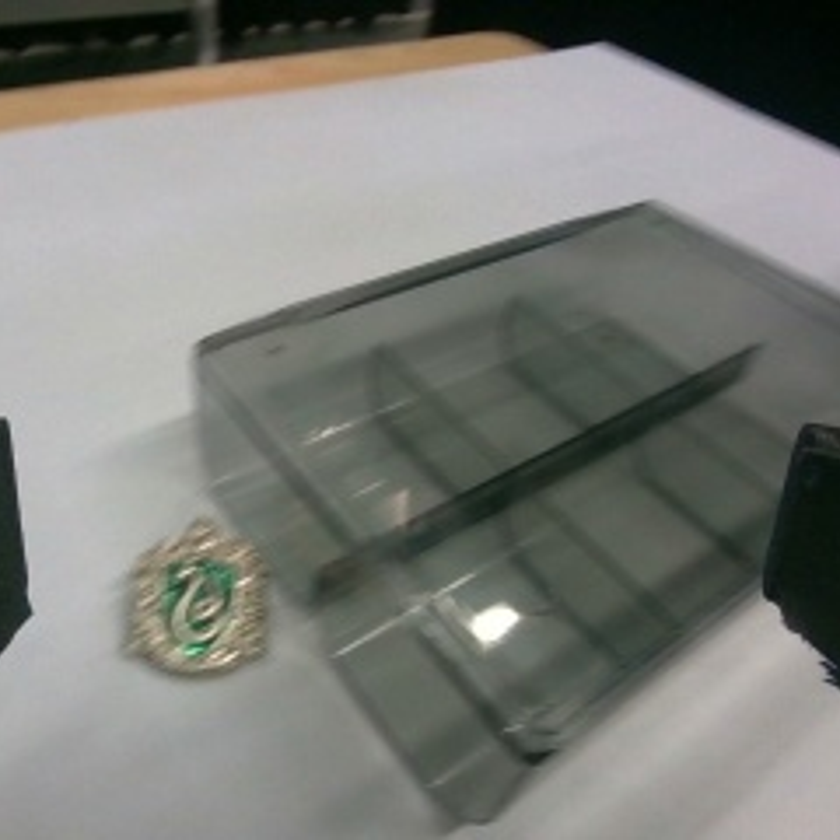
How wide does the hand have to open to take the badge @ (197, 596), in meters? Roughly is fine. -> 0.03
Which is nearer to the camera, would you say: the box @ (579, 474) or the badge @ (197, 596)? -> badge
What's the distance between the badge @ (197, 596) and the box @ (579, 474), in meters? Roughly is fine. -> 0.12
